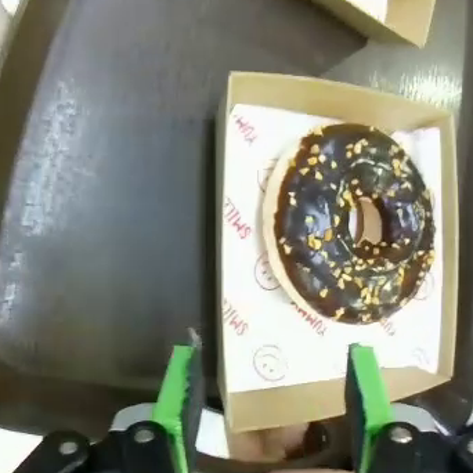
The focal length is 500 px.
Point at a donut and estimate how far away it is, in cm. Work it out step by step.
Pixel: (347, 166)
Endpoints: (349, 123), (349, 322)
Size in the image = 322 − 123 = 199 px
Real size ≈ 9.3 cm
Distance from the camera = focal length × real size ÷ size in the image = 500 × 9.3 ÷ 199 = 23.4 cm
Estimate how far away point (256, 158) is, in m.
0.228
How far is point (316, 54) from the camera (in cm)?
26.1
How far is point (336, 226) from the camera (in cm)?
22.1
